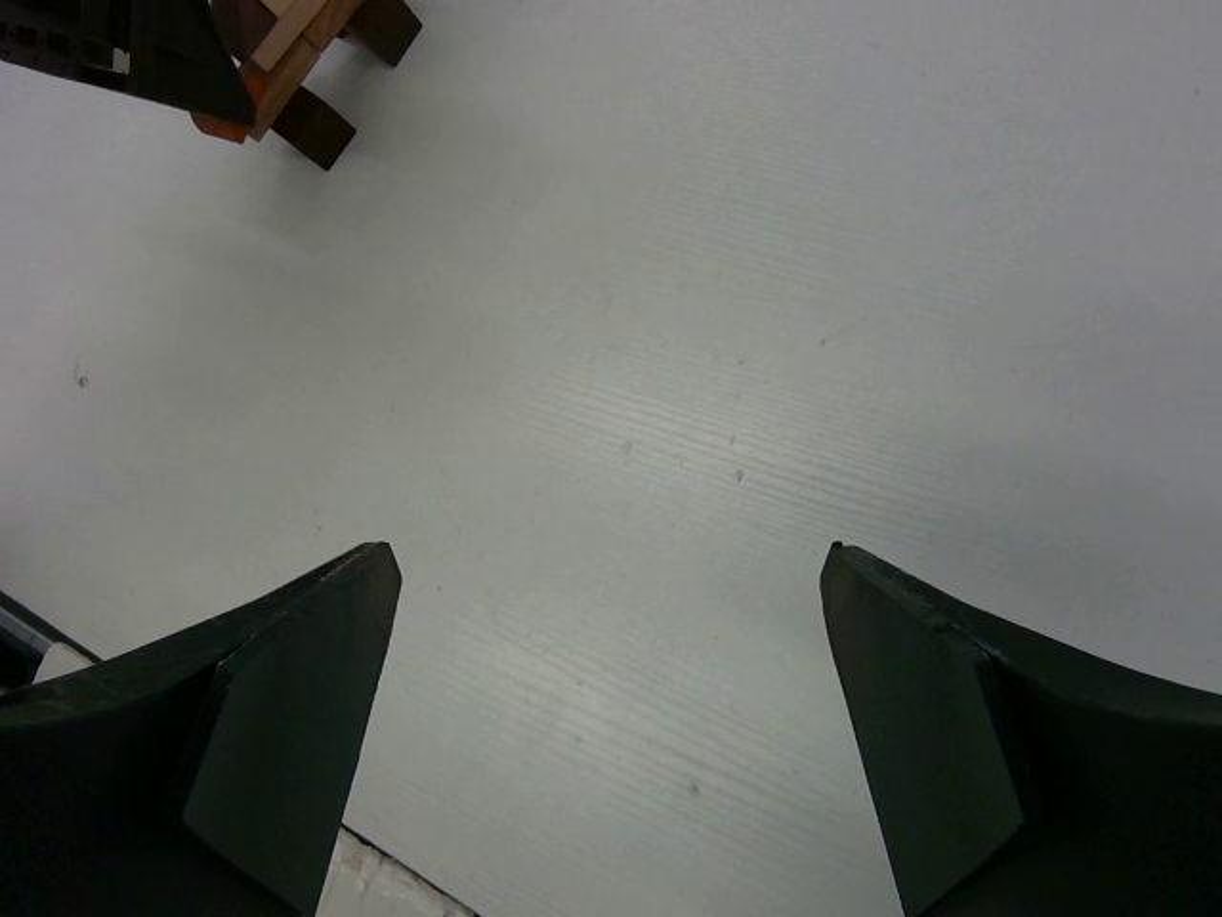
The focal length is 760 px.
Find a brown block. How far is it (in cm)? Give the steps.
Position in the image: (312, 125)
Opposite edges: (298, 150), (330, 107)
Size in pixels = √((330 - 298)² + (150 - 107)²) = 54 px
Real size ≈ 2.9 cm
Distance = focal length · real size / size in pixels = 760 · 2.9 / 54 = 40.8 cm
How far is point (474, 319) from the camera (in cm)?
38.1
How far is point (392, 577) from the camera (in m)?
0.145
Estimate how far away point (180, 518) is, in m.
0.421
